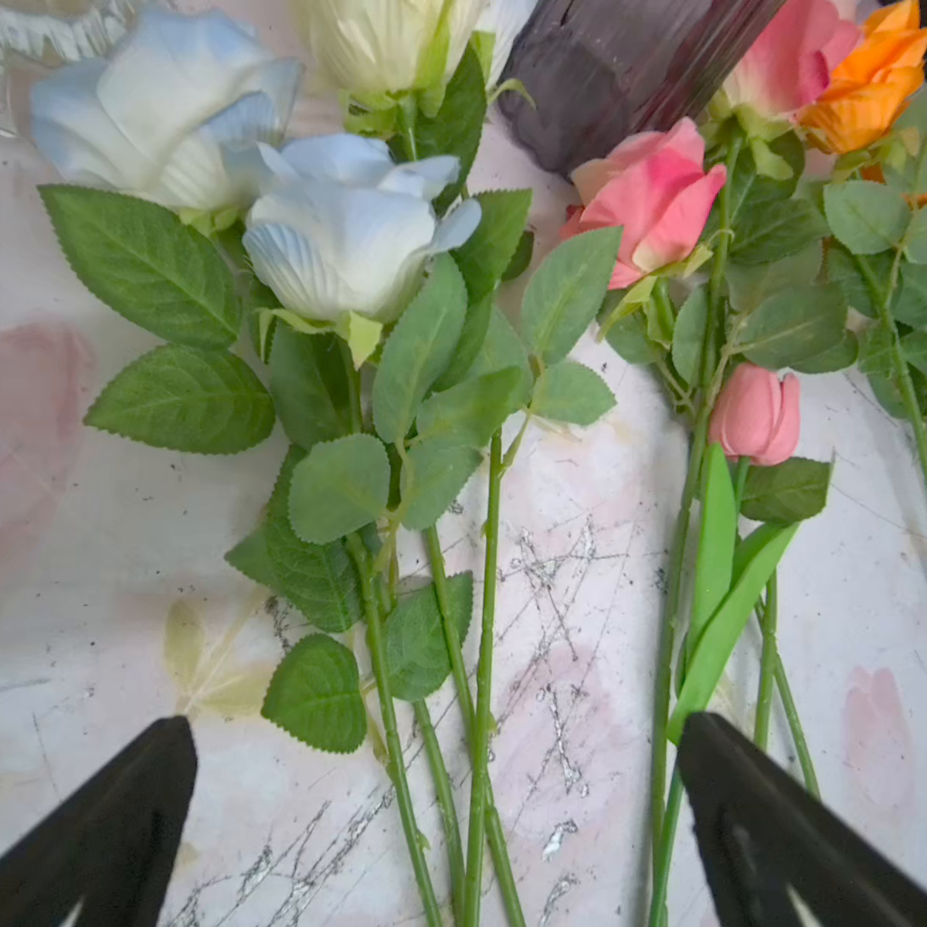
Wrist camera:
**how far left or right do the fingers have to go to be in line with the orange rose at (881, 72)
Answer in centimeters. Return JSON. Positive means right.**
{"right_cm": 21.7}

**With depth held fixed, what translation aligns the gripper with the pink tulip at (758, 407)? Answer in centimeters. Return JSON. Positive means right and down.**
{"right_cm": 14.2, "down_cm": -0.1}

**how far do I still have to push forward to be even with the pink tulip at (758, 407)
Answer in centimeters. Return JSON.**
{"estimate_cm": 15.1}

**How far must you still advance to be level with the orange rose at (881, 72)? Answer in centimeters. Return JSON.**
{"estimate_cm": 24.2}

